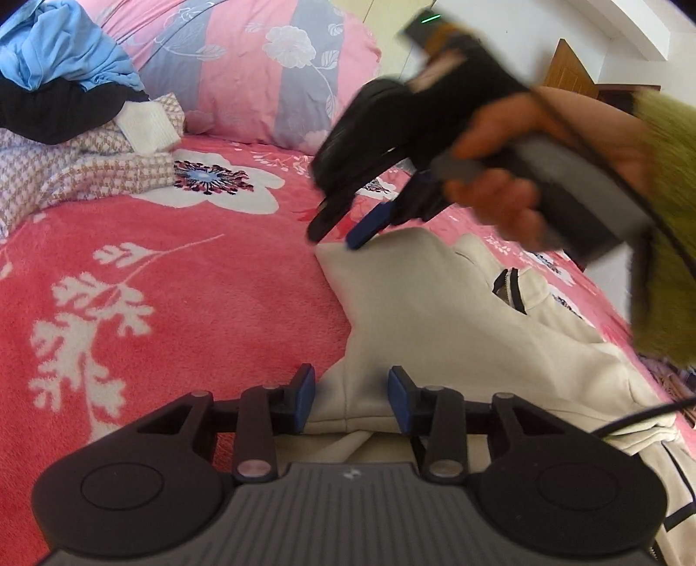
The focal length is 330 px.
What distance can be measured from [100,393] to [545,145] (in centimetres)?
24.6

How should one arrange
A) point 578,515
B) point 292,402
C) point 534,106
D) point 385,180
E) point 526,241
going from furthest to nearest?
point 385,180 > point 526,241 > point 534,106 > point 292,402 > point 578,515

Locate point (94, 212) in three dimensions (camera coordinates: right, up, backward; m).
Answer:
(-0.236, 0.079, -0.222)

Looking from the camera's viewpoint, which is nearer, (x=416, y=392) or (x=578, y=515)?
(x=578, y=515)

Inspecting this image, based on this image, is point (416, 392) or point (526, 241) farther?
point (526, 241)

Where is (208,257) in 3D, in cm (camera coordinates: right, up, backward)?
(-11.1, 3.2, -23.6)

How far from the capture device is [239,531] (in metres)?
0.04

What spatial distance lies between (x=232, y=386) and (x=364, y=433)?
0.07 meters

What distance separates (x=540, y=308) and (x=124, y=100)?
2.008 feet

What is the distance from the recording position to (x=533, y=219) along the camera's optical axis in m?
0.15

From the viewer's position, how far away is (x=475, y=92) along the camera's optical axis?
138mm

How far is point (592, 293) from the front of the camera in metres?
0.81

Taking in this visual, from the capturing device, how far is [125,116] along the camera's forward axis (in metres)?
0.28

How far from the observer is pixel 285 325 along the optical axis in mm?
202

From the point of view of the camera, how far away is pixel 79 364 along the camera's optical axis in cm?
10.9

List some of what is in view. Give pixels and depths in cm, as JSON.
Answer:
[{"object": "pink flowered blanket", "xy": [182, 278], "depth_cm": 19.8}]

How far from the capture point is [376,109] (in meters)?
0.15

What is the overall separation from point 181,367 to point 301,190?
0.39m
